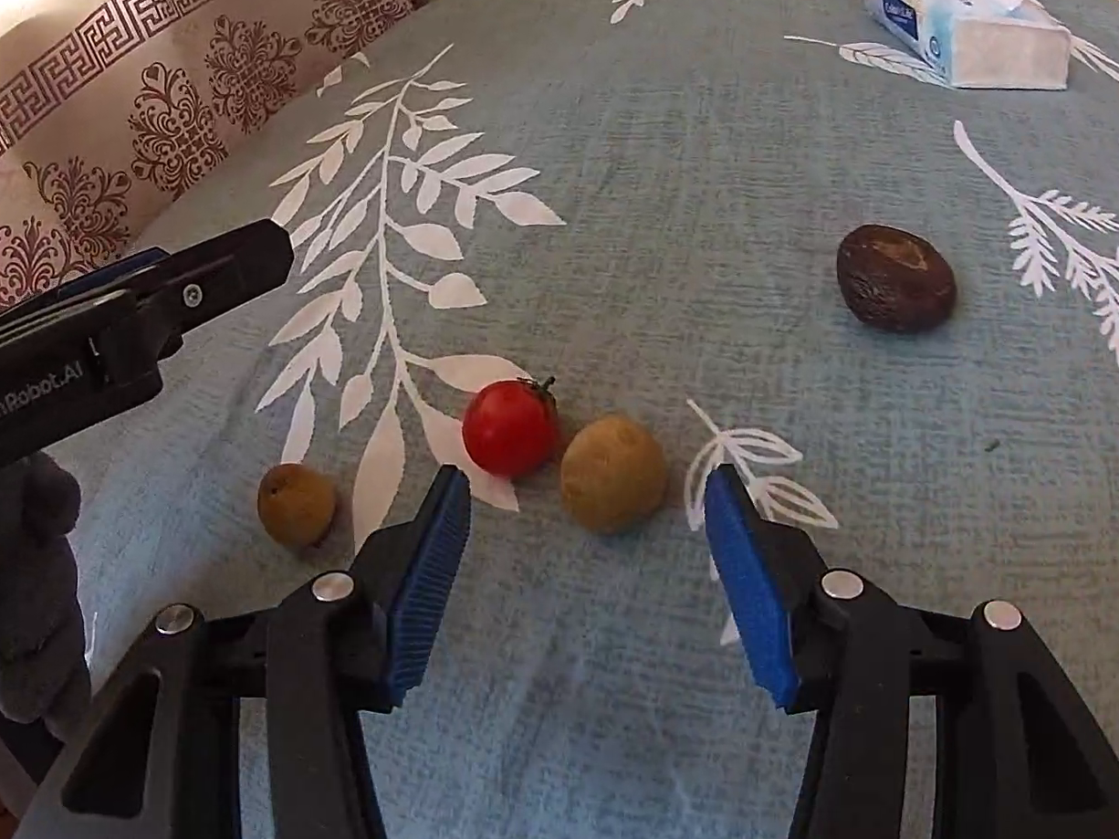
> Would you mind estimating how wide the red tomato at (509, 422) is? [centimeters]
About 2.6 centimeters
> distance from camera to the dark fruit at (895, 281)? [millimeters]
About 145 millimeters
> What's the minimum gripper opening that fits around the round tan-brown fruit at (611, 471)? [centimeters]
About 2.7 centimeters
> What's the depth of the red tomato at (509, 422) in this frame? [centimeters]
About 14.9 centimeters
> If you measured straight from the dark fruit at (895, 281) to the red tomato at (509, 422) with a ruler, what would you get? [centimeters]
About 11.7 centimeters
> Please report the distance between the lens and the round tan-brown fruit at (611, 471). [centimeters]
About 13.0 centimeters
